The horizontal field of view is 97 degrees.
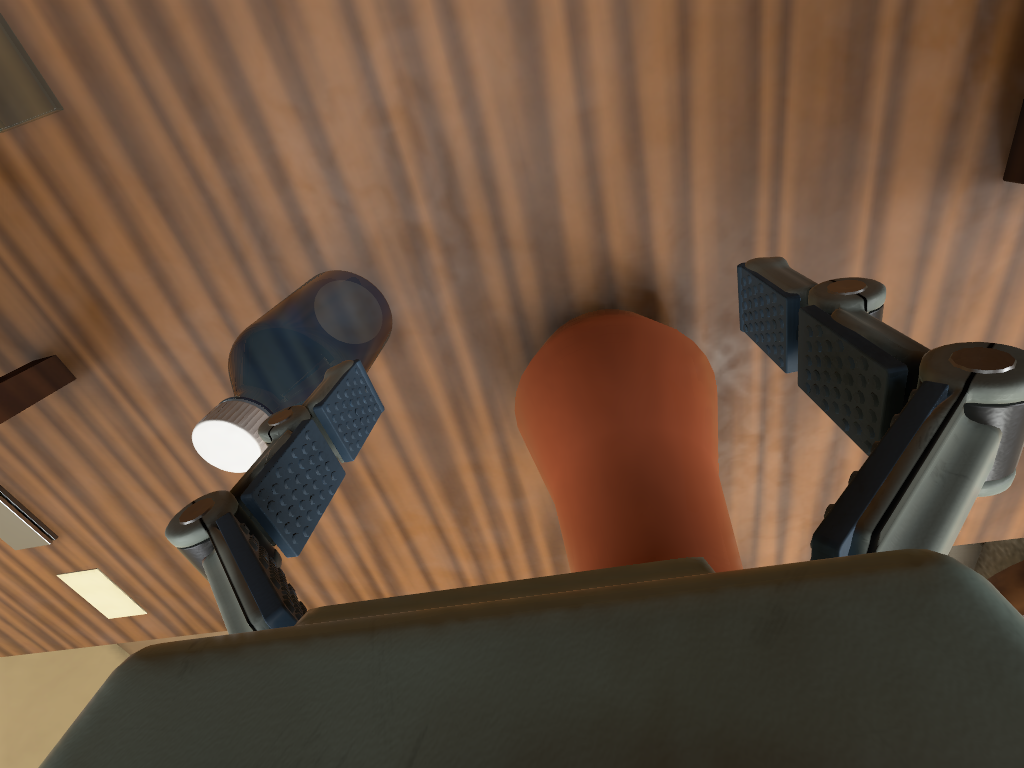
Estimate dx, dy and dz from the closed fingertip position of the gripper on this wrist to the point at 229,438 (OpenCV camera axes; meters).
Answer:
(-0.140, 0.040, 0.038)

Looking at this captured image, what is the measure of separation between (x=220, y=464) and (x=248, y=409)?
30mm

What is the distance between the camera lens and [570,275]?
0.324 metres

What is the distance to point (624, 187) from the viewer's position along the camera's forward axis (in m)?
0.292

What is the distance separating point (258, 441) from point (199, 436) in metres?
0.026

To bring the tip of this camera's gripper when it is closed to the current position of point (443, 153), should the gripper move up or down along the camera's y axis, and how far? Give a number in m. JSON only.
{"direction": "up", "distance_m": 0.130}

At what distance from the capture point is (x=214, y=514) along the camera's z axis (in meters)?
0.110

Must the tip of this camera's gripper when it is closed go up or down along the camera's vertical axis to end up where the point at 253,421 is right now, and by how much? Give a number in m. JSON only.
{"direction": "down", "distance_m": 0.032}

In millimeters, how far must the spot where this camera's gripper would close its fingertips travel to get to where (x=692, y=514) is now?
98

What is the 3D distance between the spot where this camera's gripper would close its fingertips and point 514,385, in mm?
205

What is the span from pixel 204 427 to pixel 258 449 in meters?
0.024

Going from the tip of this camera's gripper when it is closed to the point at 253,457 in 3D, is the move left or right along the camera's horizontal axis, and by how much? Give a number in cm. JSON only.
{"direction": "left", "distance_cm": 13.2}

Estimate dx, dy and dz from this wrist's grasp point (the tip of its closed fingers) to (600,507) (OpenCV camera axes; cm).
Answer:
(2.9, 7.0, 3.5)

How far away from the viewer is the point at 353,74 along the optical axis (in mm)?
267

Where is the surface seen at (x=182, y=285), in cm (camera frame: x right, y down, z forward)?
(-24.7, -7.4, 34.2)

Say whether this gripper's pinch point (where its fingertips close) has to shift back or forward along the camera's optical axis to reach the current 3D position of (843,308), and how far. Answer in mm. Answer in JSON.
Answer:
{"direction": "back", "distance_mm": 59}

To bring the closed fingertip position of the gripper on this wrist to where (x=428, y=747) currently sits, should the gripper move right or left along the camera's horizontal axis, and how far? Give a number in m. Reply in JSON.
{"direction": "left", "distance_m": 0.018}

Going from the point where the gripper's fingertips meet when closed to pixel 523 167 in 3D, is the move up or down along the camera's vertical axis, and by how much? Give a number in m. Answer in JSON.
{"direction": "up", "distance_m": 0.122}

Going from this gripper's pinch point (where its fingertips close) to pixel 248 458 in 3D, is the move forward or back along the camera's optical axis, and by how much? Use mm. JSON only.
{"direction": "forward", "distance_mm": 44}

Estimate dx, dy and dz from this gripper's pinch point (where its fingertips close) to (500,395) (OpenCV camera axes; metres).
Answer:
(-0.020, 0.024, 0.210)
